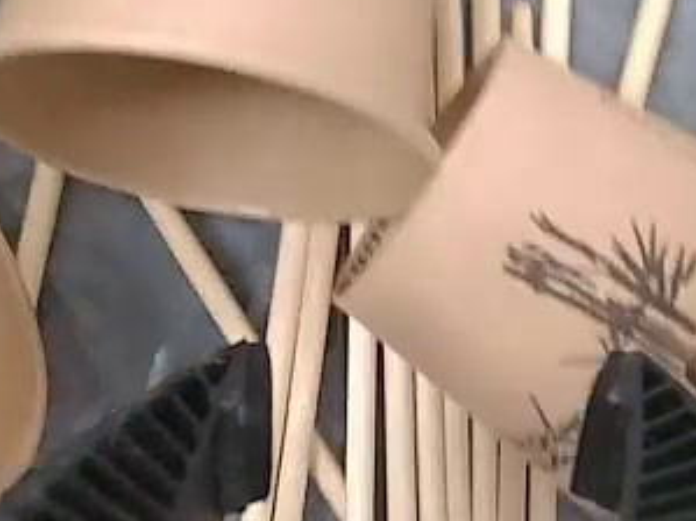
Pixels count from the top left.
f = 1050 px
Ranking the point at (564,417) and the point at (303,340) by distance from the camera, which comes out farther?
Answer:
point at (303,340)
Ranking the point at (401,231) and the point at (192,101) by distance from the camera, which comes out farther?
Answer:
point at (192,101)
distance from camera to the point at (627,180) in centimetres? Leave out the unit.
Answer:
15.2
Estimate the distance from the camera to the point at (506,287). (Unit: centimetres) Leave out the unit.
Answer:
15.3
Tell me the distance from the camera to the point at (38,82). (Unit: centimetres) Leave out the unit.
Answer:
17.4
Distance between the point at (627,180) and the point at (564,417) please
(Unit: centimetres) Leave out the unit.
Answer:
3.7
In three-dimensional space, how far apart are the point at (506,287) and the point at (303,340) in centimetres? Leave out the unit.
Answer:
6.4
